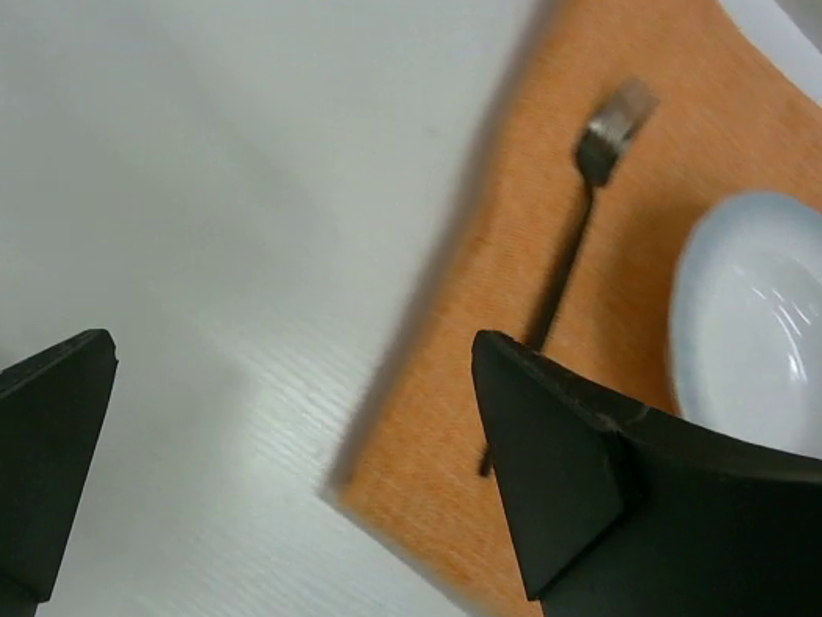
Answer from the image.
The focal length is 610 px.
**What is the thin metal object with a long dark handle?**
A fork

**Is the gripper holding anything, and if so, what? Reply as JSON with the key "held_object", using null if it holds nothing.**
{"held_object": null}

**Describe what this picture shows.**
Two dark gripper fingers are seen above a pale surface, with a fork and a round white dish on an orange mat.

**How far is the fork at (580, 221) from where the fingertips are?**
Around 19.3 cm to the fork at (580, 221).

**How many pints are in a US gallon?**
There are 8 pints in a US gallon.

